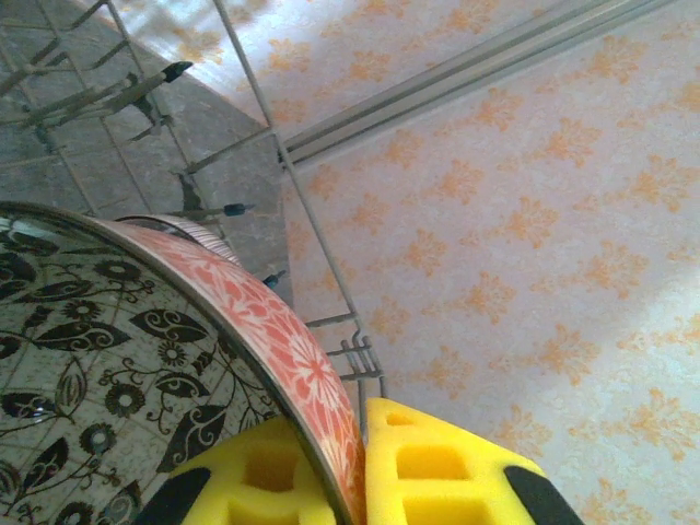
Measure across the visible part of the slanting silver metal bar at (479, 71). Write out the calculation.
Physical span ~ 4.4 cm
Edge pixels: (470, 50), (485, 85)
Span in pixels = sqrt((485 - 470)**2 + (85 - 50)**2) = 38 px
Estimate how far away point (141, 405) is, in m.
0.12
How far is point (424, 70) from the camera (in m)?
0.52
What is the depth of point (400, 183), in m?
0.55
